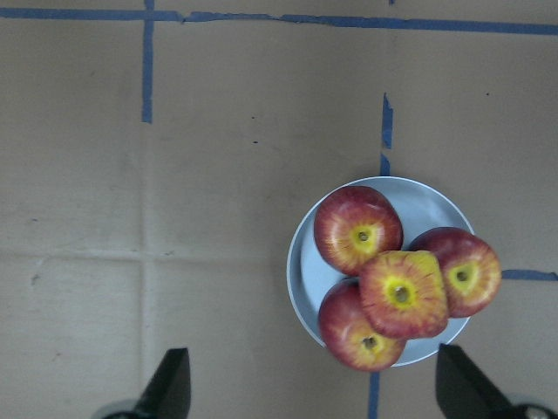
Query: find the forward offset of the apple at pixel (469, 264) from the fingertips along the approach axis
In centimeters, please. Format: JSON
Result: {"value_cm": 17.0}
Query: Robot, how far up or down in your own frame do you need to shift to line up with the plate at pixel (423, 209) in centimeters? Format: JSON Count down as positive.
Result: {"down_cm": -3.6}
Query: I need to center on the plate at pixel (423, 209). Shift left or right? Format: JSON
Result: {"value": "right"}
Query: I need to line up with the apple at pixel (469, 264). How far sideways in centimeters? Format: JSON Count right as positive.
Result: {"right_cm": 14.0}
